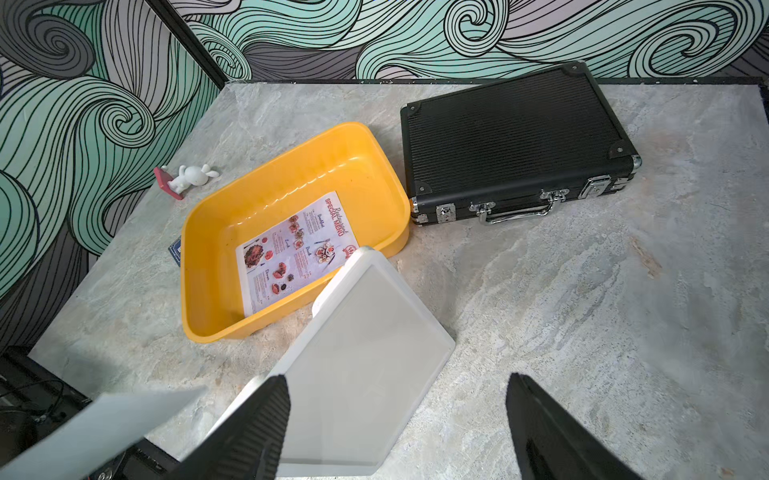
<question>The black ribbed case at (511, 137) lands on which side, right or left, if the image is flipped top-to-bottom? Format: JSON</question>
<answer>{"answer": "right"}</answer>
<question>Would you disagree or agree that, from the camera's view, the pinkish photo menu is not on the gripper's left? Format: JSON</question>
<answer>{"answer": "disagree"}</answer>
